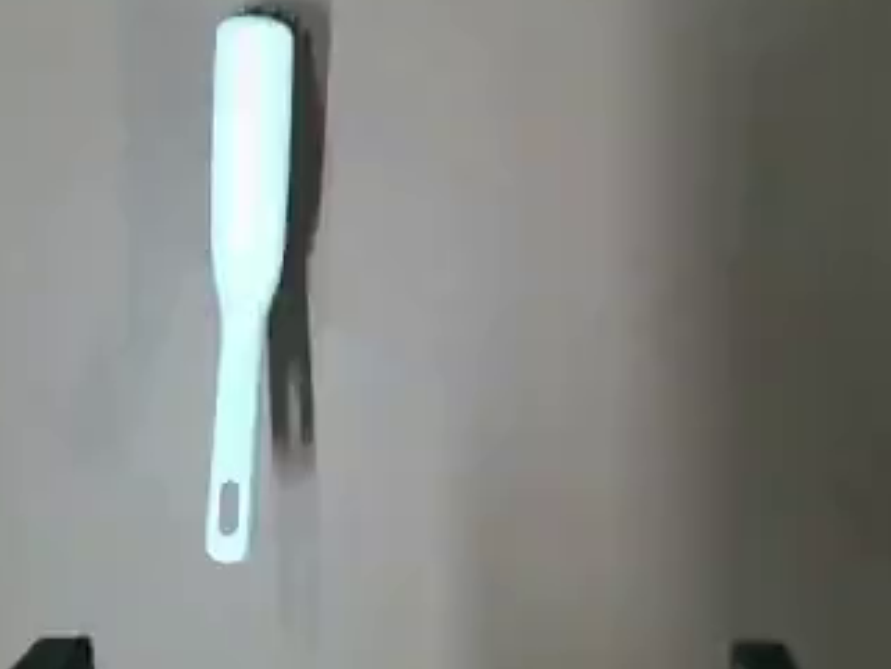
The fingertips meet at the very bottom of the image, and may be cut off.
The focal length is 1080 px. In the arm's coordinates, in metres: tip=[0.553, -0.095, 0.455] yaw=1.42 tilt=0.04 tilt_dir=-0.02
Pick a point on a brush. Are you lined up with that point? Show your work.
Brush: at (242, 265)
Going straight down, the gripper lands at: (471, 262)
Offset right in the image ≈ -0.119 m
Offset up in the image ≈ 0.004 m
Image right, in the arm's axes = (cos(yaw), sin(yaw)) = (cos(1.42), sin(1.42)) = (0.150, 0.989)
Image up, in the arm's axes = (-sin(yaw), cos(yaw)) = (-0.989, 0.150)
Move = offset right · image right + offset up · image up = -0.119 · (0.150, 0.989) + 0.004 · (-0.989, 0.150) = (-0.022, -0.117) m
Target = tip + move = (0.553, -0.095) + (-0.022, -0.117) = (0.531, -0.212) m
Distance to move = √((-0.022)² + (-0.117)²) = 0.119 m
Lined up (within 0.02 m)? 0.119 ≥ 0.02, so no
